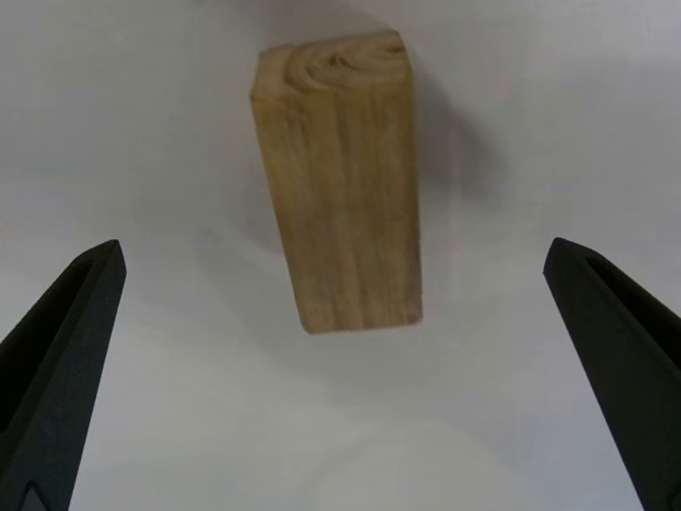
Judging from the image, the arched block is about 2.5 inches long.
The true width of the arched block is 1.1 inches.
